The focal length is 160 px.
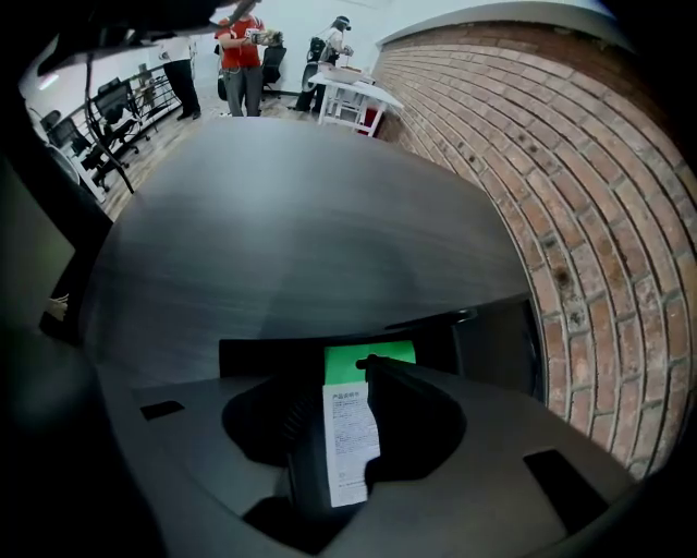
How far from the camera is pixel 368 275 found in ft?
0.538

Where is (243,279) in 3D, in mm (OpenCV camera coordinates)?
(-89, 3, 129)

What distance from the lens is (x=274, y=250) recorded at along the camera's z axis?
0.482ft

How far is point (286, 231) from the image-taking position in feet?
0.517

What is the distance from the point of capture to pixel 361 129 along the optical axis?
2.914ft

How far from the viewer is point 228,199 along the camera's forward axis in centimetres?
15.3

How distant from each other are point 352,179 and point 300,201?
92 mm

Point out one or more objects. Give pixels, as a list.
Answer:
- container (497, 342)
- package (352, 431)

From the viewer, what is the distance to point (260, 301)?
0.417 ft

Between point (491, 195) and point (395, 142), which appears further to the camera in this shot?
point (395, 142)

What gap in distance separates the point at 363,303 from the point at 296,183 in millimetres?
166

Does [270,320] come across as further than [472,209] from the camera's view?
No

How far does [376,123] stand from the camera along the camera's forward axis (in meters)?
0.860

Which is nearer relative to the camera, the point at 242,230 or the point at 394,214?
the point at 242,230

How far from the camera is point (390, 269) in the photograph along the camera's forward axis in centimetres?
17.4

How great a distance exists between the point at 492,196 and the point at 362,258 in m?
0.555

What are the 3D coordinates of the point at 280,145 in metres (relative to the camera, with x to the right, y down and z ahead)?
(-0.106, -0.211, 0.213)

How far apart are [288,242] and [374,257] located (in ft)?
0.294
